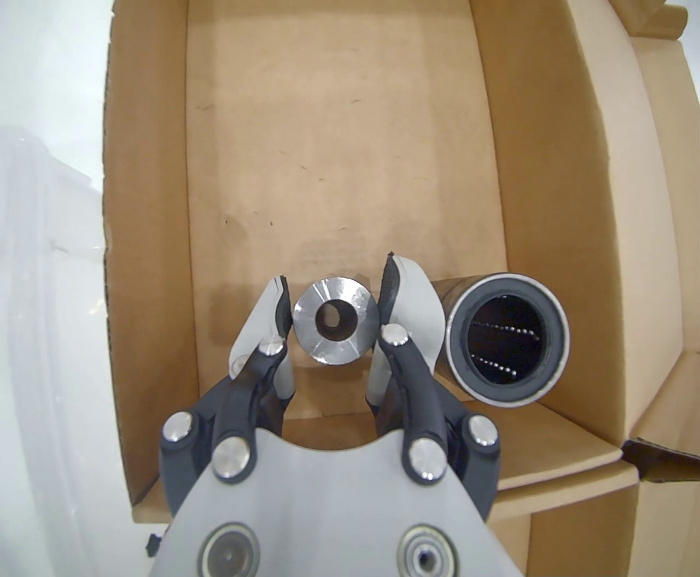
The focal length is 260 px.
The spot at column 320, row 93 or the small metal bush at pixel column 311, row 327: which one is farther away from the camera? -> The spot at column 320, row 93
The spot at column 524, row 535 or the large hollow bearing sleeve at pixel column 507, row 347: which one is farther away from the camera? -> The spot at column 524, row 535
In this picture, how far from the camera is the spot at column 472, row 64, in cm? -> 17.3 centimeters
